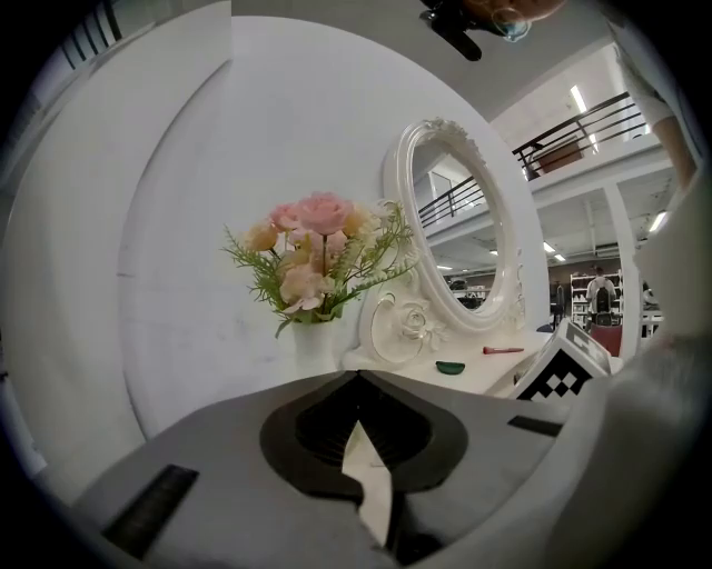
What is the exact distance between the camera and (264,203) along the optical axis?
10.71 inches

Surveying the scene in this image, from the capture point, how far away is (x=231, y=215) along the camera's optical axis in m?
0.25

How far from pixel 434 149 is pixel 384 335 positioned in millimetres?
597

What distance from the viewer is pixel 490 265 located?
11.078ft

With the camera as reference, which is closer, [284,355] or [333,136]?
[284,355]

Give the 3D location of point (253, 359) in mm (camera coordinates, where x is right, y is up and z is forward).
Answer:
(-177, -131, 250)

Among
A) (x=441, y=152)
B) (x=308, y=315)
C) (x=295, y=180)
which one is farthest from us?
(x=441, y=152)

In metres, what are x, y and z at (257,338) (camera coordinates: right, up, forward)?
(-0.168, -0.093, 0.256)

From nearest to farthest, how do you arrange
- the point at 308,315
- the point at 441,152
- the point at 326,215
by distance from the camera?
the point at 326,215 → the point at 308,315 → the point at 441,152

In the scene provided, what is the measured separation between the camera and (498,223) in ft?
1.69

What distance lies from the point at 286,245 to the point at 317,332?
4.21 inches

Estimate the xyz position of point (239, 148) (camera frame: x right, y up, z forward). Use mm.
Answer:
(-247, 291, 256)

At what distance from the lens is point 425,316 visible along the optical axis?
1.071 feet

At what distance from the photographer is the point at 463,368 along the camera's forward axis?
0.26m

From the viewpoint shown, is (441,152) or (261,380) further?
(441,152)

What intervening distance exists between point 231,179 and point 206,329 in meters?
0.28

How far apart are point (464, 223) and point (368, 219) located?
3629mm

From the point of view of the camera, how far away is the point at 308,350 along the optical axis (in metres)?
0.19

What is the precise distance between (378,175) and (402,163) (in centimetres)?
6.0

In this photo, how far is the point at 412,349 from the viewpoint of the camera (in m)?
0.30

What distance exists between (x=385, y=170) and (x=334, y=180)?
0.12 m

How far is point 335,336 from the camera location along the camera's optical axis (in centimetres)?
30.1

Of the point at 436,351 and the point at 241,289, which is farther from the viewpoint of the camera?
the point at 436,351
